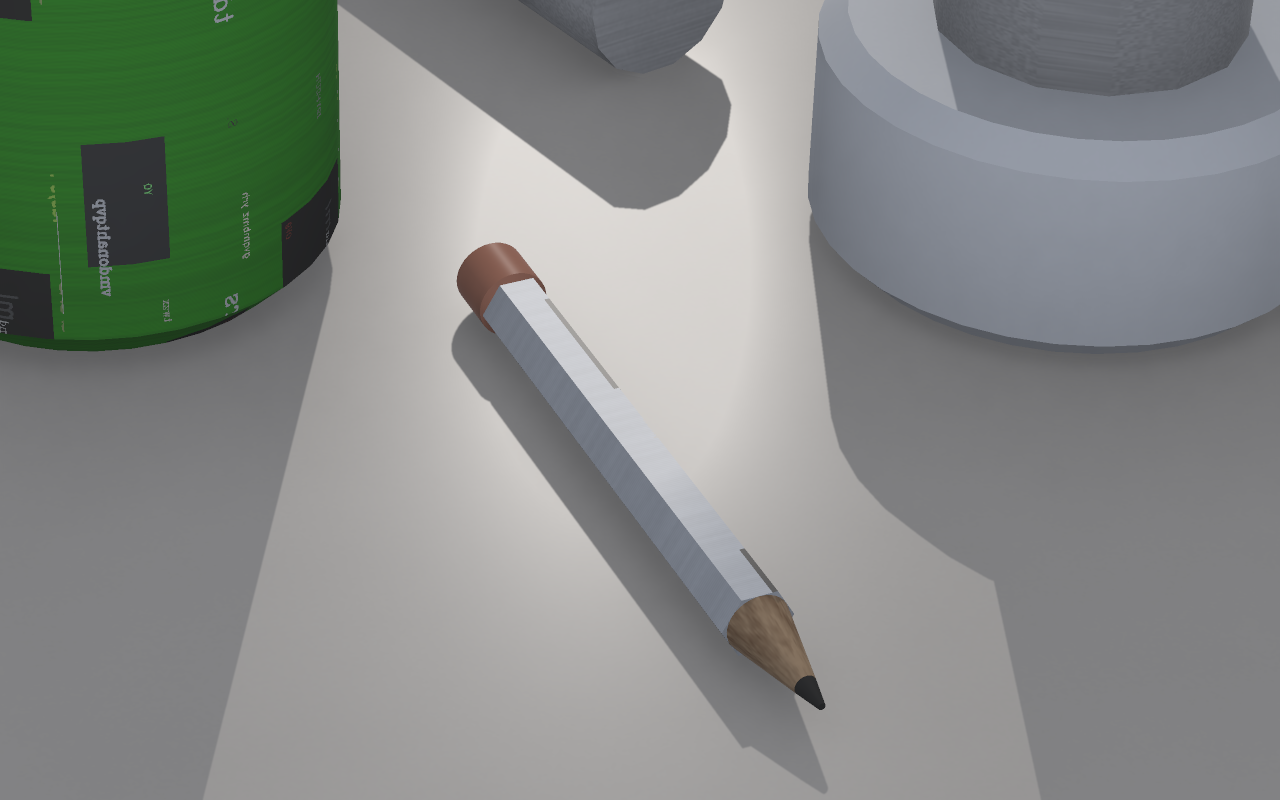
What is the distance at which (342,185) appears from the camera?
56.5 centimetres

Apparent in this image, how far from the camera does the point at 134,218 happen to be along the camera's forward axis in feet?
1.671

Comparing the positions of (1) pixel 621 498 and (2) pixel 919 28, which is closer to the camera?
(1) pixel 621 498

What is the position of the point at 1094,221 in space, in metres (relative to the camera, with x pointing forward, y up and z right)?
(0.518, 0.024, 0.062)

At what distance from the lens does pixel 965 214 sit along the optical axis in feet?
1.715

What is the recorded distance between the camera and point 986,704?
47.1 cm

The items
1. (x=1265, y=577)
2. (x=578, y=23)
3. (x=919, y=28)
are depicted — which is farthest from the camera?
(x=578, y=23)

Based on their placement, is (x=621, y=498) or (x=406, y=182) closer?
(x=621, y=498)

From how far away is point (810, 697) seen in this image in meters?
0.462

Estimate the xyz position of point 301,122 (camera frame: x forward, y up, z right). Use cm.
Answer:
(52.1, 3.8, -4.6)

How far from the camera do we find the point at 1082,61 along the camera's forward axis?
52.2 cm

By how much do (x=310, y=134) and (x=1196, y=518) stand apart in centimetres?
13.2

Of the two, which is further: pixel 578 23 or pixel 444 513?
pixel 578 23

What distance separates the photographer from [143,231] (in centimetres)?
51.1

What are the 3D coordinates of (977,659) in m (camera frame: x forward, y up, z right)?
(0.478, -0.033, 0.043)

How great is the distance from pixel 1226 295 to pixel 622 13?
0.110 metres

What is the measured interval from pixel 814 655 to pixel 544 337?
0.218 feet

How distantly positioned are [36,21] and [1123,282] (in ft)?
0.498

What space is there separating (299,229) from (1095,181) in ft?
0.363

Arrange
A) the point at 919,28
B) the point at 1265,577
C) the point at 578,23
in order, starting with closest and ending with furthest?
the point at 1265,577, the point at 919,28, the point at 578,23

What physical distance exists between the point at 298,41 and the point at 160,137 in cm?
2.4

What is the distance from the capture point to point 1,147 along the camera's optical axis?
0.502 meters

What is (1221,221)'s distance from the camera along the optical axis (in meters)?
0.522
